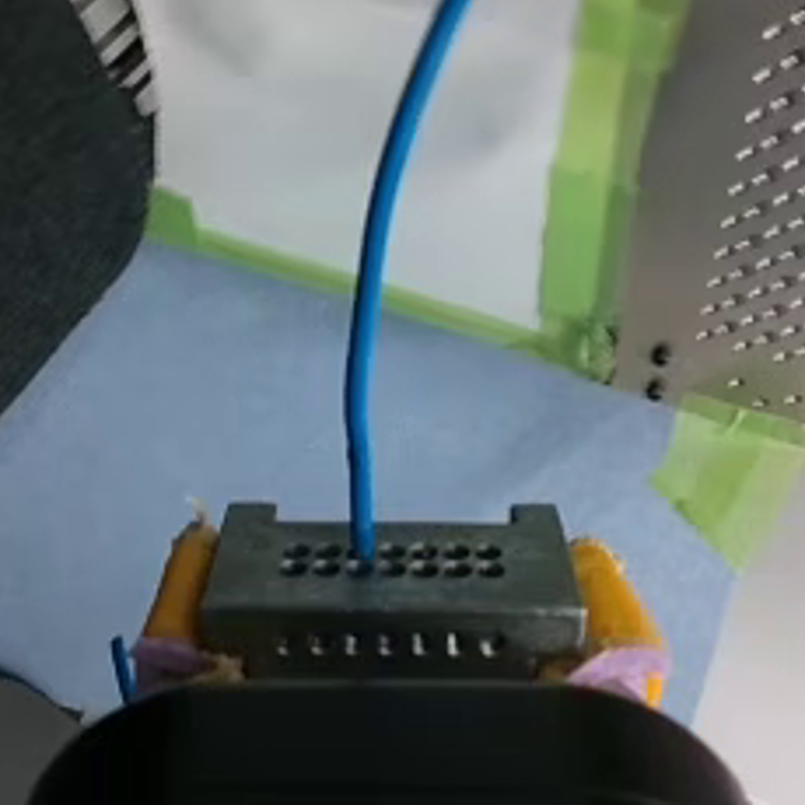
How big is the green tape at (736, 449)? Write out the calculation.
Real size ≈ 7.5 cm
Edges: (701, 530), (752, 411)
Apparent size = √((752 − 701)² + (530 − 411)²) = 129 px
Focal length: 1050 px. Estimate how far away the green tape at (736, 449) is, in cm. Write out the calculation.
Distance from the camera = focal length × real size ÷ apparent size = 1050 × 7.5 ÷ 129 = 61.0 cm
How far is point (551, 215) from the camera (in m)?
0.548
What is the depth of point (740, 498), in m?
0.597
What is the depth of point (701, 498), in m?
0.599
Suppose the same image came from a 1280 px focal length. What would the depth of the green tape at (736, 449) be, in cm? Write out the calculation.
Distance from the camera = focal length × real size ÷ apparent size = 1280 × 7.5 ÷ 129 = 74.4 cm
